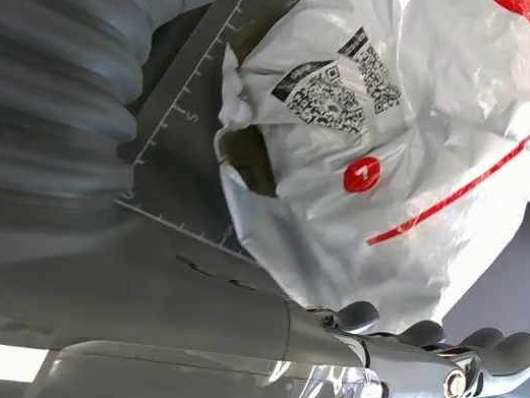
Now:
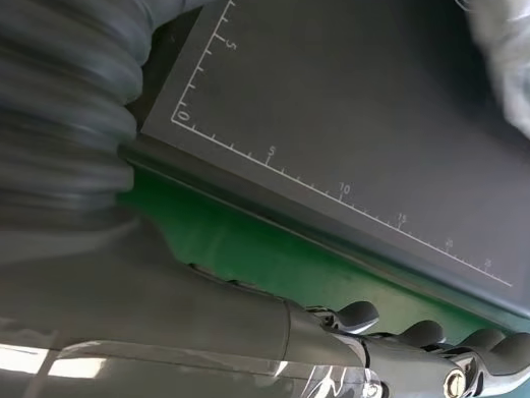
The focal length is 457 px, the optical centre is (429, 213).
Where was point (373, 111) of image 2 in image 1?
hidden
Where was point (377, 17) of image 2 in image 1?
hidden
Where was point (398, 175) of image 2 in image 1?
hidden
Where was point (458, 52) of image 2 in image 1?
hidden
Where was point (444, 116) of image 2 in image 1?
hidden
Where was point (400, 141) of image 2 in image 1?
hidden
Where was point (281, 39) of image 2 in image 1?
hidden
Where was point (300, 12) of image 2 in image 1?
hidden
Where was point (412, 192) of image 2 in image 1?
hidden
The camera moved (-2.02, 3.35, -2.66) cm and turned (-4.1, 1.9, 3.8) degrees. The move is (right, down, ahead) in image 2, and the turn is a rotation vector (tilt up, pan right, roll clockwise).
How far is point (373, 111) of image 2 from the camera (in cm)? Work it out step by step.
Match in image 1: hidden, so can't triangulate
Depth by eye ~ 28.7 cm
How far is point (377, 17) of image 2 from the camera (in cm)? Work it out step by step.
Match in image 1: hidden, so can't triangulate
Depth by eye ~ 28.5 cm
